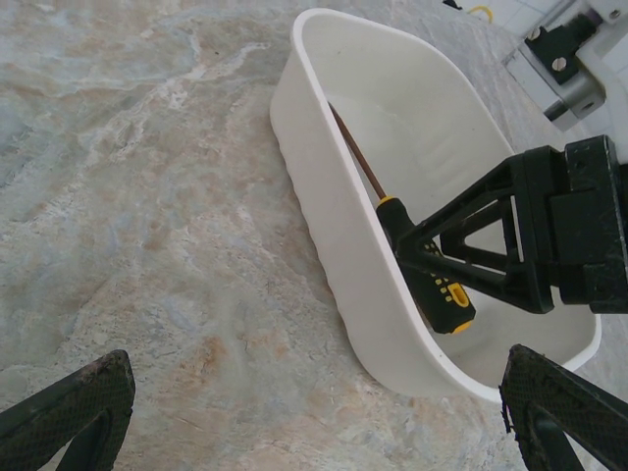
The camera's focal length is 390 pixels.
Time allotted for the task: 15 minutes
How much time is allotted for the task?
The time allotted for the task is 15 minutes.
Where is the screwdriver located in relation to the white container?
The screwdriver is inside the white container.
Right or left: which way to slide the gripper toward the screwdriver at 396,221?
Right.
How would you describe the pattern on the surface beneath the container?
The surface has a mottled, stone-like pattern in grey, beige and brownish tones.
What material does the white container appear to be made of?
Smooth plastic
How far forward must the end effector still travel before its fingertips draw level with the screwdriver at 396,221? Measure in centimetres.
15.9 centimeters.
